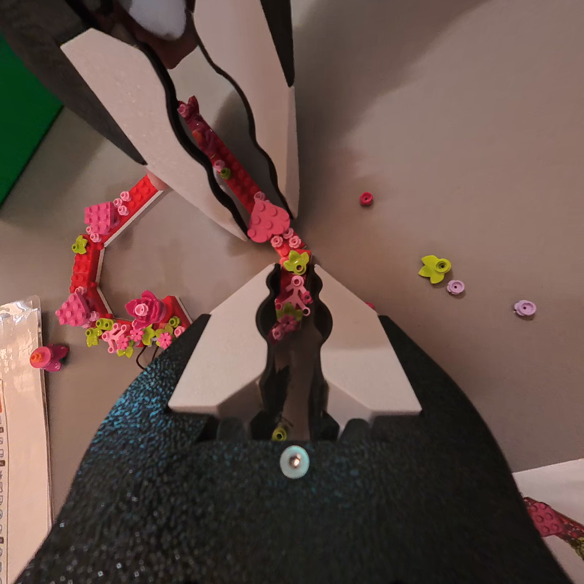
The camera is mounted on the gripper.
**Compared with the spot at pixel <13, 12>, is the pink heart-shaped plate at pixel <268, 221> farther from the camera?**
yes

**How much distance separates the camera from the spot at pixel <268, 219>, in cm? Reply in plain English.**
The distance between the lens and the spot at pixel <268, 219> is 14.8 centimetres.

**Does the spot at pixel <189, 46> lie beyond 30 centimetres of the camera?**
no

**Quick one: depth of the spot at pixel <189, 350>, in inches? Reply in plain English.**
The camera is separated from the spot at pixel <189, 350> by 3.1 inches.

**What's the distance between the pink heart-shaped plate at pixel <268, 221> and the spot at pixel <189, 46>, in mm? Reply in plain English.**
The estimated distance from the spot at pixel <189, 46> to the pink heart-shaped plate at pixel <268, 221> is 94 millimetres.

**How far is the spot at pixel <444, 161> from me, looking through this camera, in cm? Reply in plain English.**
In camera coordinates, the spot at pixel <444, 161> has a depth of 14.2 centimetres.

